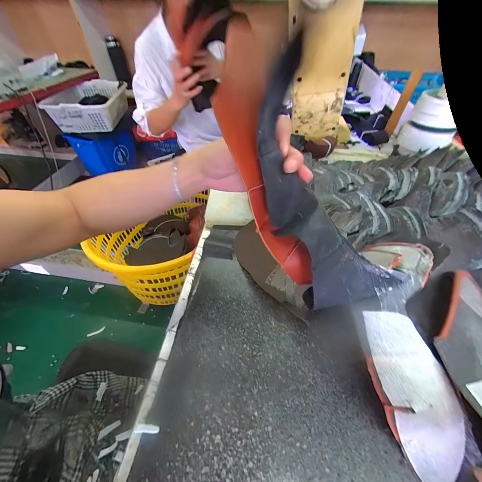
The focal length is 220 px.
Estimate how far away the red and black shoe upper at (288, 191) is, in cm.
19.7
